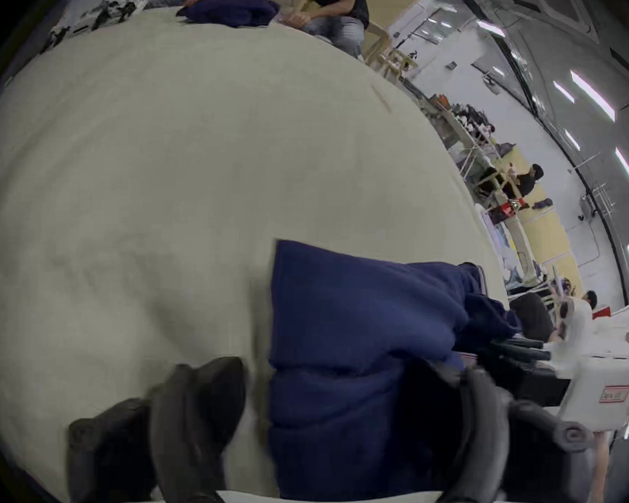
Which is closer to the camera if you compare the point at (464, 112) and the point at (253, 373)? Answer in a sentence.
The point at (253, 373) is nearer the lens.

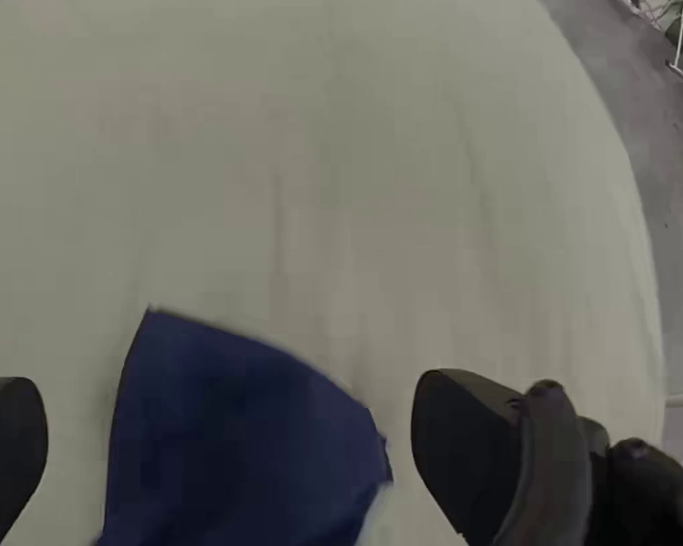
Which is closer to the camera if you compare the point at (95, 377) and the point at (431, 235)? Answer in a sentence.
The point at (95, 377) is nearer the lens.

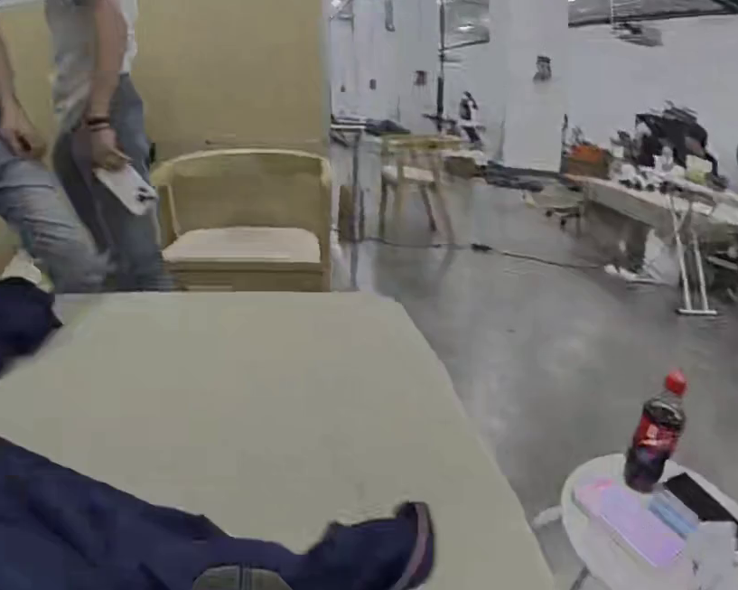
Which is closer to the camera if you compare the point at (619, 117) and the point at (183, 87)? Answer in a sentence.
The point at (183, 87) is nearer the lens.

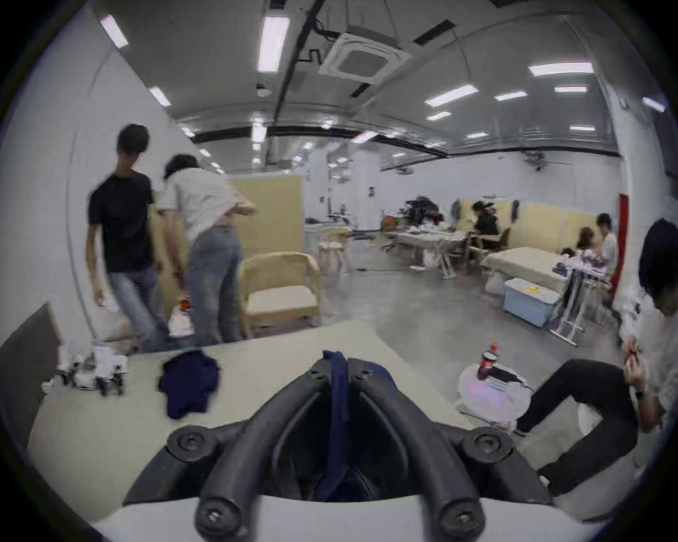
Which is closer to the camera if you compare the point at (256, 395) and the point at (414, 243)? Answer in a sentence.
The point at (256, 395) is nearer the lens.

